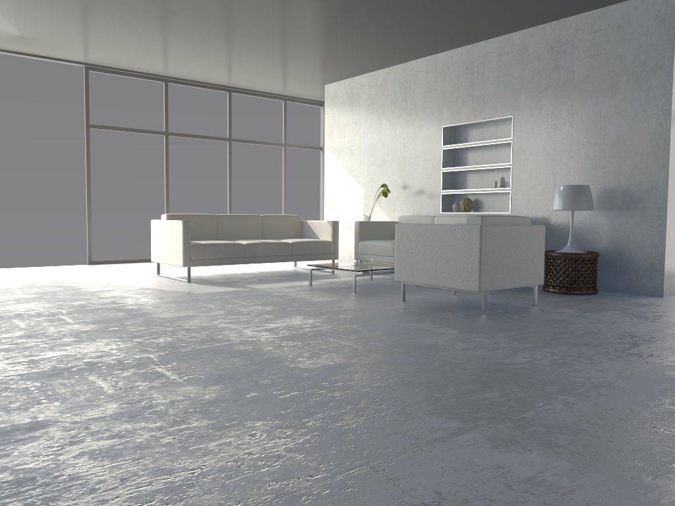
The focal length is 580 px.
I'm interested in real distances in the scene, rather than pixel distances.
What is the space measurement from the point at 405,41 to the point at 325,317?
3.70m

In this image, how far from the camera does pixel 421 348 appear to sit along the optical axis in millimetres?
2872

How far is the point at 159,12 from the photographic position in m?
5.36

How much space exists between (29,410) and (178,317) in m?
1.77

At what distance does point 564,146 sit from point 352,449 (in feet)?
15.2

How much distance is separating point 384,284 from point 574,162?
82.2 inches

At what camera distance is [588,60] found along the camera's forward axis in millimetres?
5271

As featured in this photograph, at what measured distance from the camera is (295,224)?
698 cm

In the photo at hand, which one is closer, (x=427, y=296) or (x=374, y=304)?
(x=374, y=304)

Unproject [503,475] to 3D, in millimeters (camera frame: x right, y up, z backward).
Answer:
(416, -556, -1462)

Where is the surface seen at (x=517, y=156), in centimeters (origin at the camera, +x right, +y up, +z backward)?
(181, 97, -587)

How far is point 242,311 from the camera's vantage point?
3904 millimetres

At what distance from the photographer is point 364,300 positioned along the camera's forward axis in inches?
177

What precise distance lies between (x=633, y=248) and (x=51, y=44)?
6.26 metres

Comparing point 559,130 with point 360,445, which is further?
point 559,130

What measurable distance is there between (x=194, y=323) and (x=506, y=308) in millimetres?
2153

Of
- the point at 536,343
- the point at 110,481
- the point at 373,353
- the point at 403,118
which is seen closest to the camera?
the point at 110,481

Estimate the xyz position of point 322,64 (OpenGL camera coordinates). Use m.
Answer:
(-0.18, 2.31, -7.18)

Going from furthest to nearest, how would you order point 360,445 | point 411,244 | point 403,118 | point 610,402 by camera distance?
point 403,118
point 411,244
point 610,402
point 360,445

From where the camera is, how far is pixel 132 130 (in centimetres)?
764

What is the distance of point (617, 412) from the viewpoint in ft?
6.39

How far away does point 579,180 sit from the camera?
5371mm

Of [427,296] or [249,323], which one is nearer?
[249,323]
